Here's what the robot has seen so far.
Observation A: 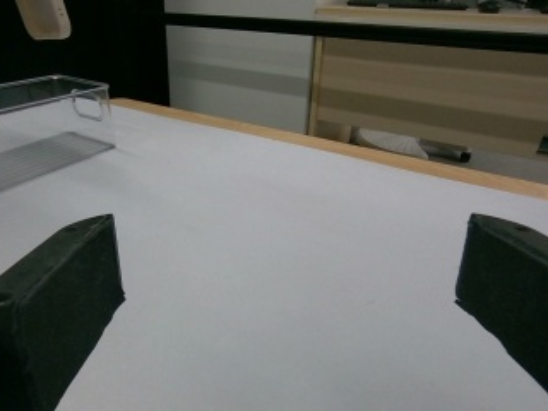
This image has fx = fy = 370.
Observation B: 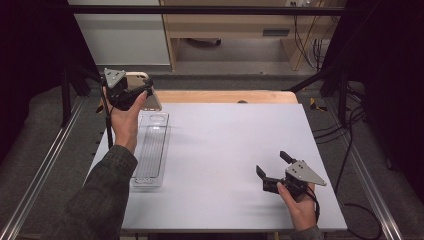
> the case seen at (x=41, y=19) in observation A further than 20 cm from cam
Yes.
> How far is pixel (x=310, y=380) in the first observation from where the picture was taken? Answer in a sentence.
Relative to the camera, pixel (x=310, y=380) in the first observation sits at a depth of 18.8 cm.
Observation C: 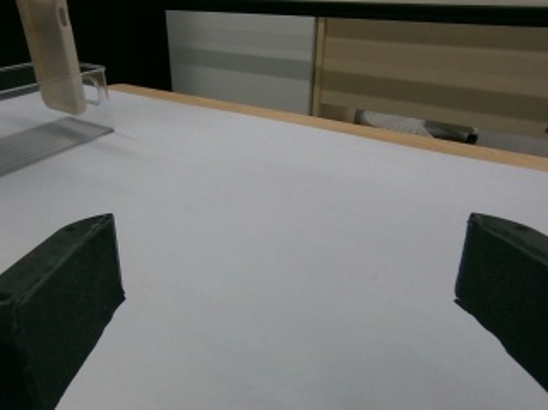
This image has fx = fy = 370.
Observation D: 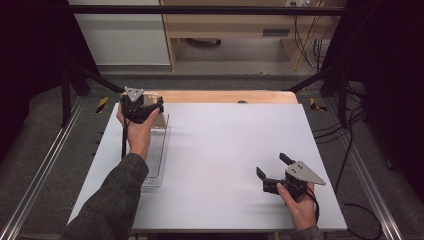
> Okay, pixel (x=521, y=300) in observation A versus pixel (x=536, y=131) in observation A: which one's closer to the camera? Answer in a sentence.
Of the two, pixel (x=521, y=300) in observation A and pixel (x=536, y=131) in observation A, the one nearest the camera is pixel (x=521, y=300) in observation A.
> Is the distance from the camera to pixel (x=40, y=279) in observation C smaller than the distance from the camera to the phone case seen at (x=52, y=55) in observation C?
Yes.
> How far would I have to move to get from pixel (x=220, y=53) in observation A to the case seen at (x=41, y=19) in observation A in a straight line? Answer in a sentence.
The 3D distance between pixel (x=220, y=53) in observation A and the case seen at (x=41, y=19) in observation A comes to 137.3 cm.
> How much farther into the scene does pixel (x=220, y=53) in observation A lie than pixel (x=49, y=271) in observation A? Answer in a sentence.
Depth-wise, pixel (x=220, y=53) in observation A exceeds pixel (x=49, y=271) in observation A by 156.6 cm.
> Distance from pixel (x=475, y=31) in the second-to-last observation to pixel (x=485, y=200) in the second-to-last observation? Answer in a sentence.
Pixel (x=475, y=31) in the second-to-last observation lies at a distance from pixel (x=485, y=200) in the second-to-last observation of about 114.1 cm.
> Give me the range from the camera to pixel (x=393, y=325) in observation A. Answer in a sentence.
Seen from the camera, pixel (x=393, y=325) in observation A lies at a depth of 22.2 cm.
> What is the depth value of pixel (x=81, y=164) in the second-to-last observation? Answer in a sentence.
The estimated depth of pixel (x=81, y=164) in the second-to-last observation from the camera is 35.7 cm.
